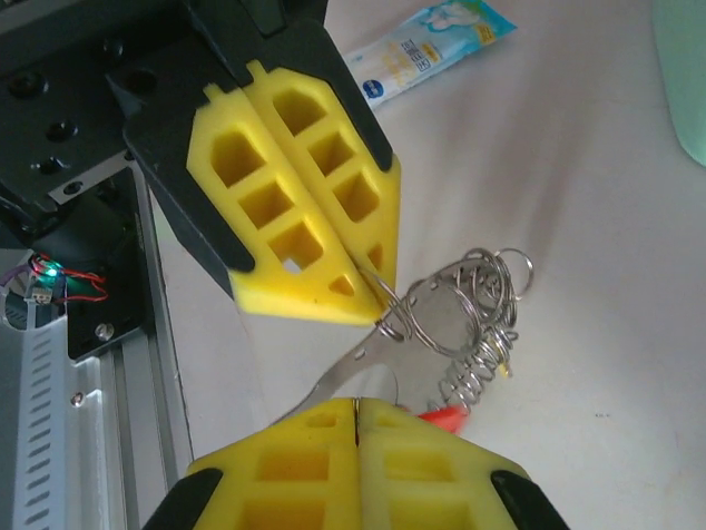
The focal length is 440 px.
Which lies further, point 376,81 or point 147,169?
point 376,81

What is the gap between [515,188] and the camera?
30.9 centimetres

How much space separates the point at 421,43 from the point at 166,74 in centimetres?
34.9

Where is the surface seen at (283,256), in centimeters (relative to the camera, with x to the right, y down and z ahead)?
(-1.7, -0.2, 10.6)

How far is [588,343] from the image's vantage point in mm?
247

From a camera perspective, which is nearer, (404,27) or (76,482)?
(76,482)

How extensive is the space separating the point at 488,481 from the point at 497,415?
0.649 ft

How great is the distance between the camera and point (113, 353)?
332 millimetres

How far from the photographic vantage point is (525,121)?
0.34m

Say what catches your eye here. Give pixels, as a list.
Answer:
- keyring (462,301)

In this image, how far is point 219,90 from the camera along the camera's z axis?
0.09 m

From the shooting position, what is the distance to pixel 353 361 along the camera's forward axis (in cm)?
27.4

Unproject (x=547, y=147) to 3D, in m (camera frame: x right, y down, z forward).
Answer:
(0.142, -0.086, 0.319)

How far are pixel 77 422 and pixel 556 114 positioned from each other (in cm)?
42.0

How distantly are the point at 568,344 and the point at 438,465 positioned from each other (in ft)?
0.69

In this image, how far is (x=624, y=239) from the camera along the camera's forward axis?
27.1 cm

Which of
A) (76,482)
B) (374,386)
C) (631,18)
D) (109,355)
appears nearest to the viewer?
(374,386)

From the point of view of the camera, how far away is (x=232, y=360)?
30.2 centimetres
